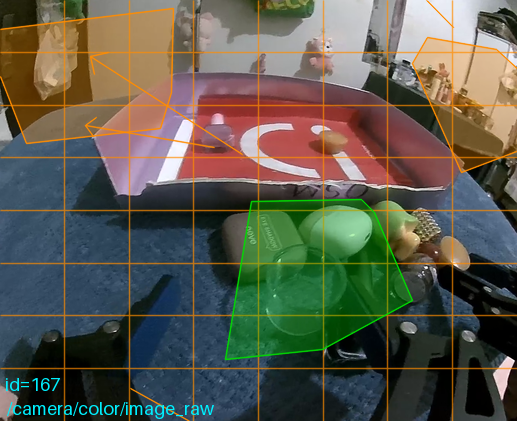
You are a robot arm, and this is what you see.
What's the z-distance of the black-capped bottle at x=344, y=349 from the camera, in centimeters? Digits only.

9.7

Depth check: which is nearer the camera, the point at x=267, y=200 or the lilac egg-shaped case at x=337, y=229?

lilac egg-shaped case at x=337, y=229

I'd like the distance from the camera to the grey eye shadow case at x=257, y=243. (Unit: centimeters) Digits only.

14.0

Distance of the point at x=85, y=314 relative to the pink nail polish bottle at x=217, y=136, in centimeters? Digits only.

20.9

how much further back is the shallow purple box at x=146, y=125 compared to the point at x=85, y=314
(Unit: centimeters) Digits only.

11.4

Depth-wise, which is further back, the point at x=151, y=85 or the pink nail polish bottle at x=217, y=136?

point at x=151, y=85

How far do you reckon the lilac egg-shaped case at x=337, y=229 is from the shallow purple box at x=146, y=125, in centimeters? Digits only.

21.1

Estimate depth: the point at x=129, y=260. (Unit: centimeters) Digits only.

13.9

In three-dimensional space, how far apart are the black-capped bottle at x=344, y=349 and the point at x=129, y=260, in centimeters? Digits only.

14.2

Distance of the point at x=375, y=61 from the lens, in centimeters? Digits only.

127.3

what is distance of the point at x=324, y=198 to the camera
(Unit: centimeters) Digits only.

16.4

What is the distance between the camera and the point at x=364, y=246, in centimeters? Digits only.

15.4

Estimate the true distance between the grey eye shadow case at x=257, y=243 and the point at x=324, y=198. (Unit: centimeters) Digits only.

6.1

